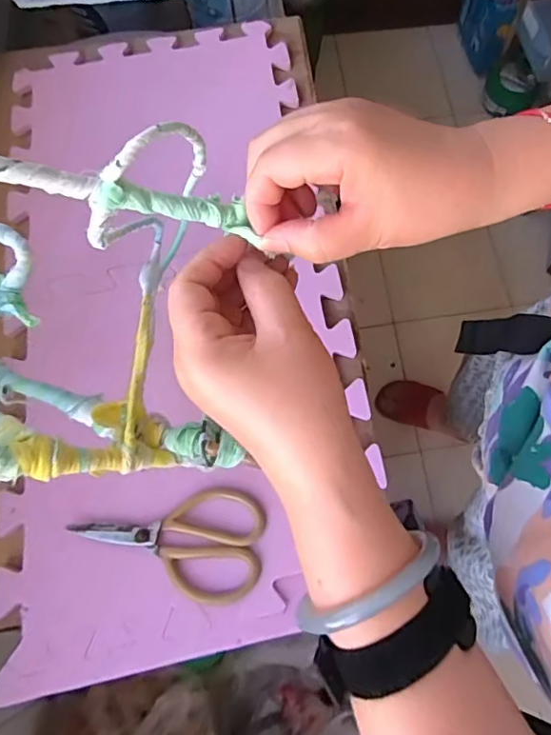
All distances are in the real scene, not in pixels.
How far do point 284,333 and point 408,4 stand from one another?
68.14 inches

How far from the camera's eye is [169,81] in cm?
59.8

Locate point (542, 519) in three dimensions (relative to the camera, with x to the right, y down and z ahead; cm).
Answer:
(14.2, 7.6, 29.8)

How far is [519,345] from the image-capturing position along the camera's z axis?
37.7cm

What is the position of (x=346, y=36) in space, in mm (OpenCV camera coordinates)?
(231, -1079, 1606)

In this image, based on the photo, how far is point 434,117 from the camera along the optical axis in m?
1.746

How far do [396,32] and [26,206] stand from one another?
4.939 feet

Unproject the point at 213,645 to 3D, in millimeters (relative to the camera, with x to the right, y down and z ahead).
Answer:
(-39, 191, 457)

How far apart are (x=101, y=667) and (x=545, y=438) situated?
35.3cm

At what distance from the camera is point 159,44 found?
0.611 metres

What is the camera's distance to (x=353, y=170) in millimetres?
234

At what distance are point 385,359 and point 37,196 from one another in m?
0.892

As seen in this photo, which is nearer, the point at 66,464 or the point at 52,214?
the point at 66,464

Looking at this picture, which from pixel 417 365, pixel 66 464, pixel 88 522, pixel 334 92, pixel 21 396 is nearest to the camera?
pixel 66 464

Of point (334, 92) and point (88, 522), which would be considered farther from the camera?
point (334, 92)

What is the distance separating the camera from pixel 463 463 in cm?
119.0

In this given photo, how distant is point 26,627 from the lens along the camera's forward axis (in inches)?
18.86

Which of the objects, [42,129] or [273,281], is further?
[42,129]

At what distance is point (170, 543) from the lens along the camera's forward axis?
472 mm

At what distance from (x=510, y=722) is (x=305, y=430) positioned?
15.2cm

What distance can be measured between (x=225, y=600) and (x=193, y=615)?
0.080ft

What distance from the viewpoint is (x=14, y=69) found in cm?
62.1

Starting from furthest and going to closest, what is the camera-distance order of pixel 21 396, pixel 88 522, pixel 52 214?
pixel 52 214 > pixel 88 522 > pixel 21 396
